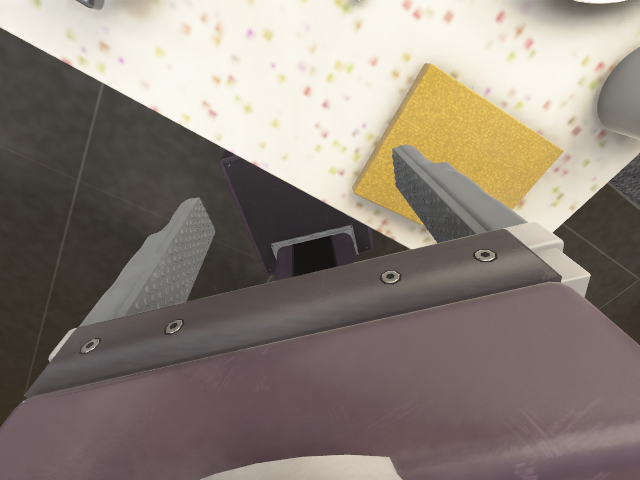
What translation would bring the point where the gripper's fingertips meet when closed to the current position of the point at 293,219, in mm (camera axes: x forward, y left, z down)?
(820, 72, -37)

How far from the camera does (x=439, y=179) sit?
0.126m

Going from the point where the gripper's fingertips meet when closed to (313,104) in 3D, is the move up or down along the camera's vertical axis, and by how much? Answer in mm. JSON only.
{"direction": "up", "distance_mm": 106}

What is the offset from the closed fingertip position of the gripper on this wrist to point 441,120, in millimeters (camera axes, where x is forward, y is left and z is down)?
(128, -131, -90)

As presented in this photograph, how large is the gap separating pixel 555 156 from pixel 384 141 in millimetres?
188

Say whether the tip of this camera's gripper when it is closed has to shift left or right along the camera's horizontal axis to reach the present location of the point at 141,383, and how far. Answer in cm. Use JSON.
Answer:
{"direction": "left", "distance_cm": 2.2}

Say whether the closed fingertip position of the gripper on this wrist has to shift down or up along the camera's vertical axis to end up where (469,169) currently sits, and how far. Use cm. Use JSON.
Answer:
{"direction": "up", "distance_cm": 4.8}

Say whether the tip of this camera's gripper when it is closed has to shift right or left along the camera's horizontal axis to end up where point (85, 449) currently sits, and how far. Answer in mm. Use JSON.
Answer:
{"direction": "left", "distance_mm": 26}

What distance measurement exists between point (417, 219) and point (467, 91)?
13.8 cm

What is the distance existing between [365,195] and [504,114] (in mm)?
156

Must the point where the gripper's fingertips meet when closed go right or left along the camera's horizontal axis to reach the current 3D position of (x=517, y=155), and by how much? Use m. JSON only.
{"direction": "right", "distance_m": 0.221}

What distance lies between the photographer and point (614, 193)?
130.8cm

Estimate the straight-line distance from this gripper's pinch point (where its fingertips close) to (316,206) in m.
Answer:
0.805

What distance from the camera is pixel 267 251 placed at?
3.475ft

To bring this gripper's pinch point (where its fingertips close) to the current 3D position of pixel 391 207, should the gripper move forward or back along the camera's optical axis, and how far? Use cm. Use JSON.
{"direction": "forward", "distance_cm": 17.4}

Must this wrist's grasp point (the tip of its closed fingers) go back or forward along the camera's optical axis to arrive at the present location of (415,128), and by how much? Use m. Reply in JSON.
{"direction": "forward", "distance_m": 0.130}

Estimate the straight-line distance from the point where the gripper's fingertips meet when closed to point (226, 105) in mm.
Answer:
180

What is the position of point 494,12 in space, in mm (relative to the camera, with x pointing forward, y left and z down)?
(282, -156, -203)

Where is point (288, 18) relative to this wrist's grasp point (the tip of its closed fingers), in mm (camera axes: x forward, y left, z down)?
(92, 15, -165)

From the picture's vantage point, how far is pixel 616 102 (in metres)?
0.305
